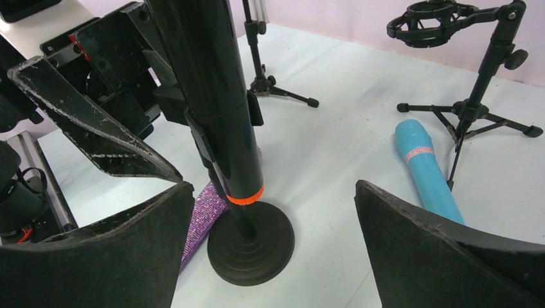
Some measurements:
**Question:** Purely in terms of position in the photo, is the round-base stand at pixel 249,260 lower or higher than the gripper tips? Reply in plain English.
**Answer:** The round-base stand at pixel 249,260 is lower in the photo.

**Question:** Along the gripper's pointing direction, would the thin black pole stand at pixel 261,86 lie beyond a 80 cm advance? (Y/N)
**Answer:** N

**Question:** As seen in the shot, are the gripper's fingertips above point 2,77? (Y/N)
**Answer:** N.

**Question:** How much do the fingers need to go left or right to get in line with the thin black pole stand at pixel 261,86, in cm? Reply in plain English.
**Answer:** Centering the tool tip on the thin black pole stand at pixel 261,86 calls for a sideways translation of 2.6 cm left.

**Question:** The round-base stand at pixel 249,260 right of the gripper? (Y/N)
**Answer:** N

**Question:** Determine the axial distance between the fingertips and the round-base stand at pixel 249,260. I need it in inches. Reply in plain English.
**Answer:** Measured along the approach axis, the fingertips are short of the round-base stand at pixel 249,260 by 1.1 in.

